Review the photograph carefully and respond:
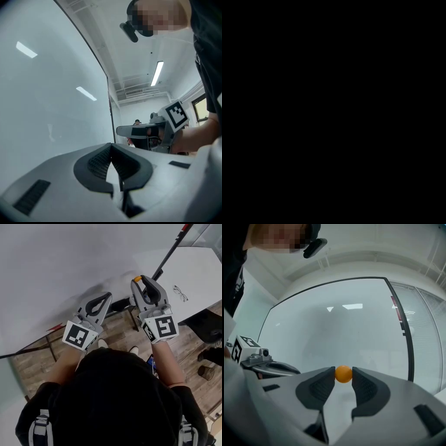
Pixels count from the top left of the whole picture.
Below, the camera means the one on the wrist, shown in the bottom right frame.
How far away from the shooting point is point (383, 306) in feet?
0.603

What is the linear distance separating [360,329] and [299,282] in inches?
88.43

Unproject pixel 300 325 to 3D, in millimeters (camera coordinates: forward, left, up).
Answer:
(291, 163, 45)

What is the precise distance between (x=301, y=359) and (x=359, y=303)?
304 mm

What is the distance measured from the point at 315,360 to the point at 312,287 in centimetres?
46.1

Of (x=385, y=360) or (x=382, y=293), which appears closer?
(x=385, y=360)

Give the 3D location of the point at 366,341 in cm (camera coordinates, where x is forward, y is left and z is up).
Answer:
(17.2, -8.9, -1.9)

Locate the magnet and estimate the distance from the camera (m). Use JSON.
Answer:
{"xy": [343, 373], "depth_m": 0.092}

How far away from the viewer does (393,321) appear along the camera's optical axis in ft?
0.515

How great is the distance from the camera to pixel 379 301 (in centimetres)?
19.7

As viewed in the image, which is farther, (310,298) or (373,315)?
(310,298)

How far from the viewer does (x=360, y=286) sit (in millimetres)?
250

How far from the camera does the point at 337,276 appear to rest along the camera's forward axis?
3.208ft

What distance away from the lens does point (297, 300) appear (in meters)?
0.395

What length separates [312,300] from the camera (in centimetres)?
32.6

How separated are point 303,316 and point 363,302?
0.903ft

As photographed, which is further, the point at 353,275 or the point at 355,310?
the point at 353,275

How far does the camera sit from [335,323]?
22.6 cm
